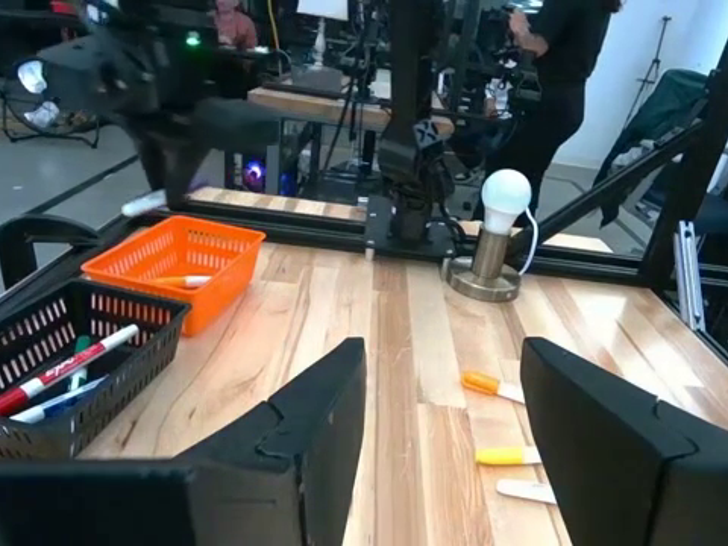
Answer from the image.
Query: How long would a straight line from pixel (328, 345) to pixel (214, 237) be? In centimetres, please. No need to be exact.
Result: 20 cm
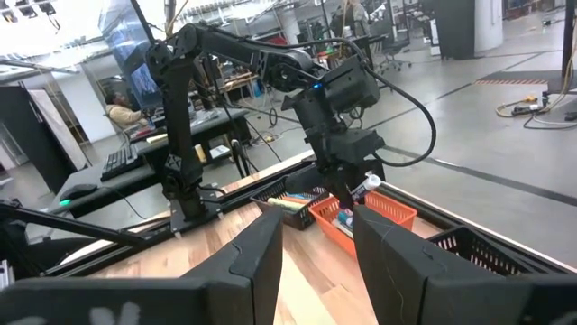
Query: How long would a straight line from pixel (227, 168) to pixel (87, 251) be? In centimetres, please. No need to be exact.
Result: 264 cm
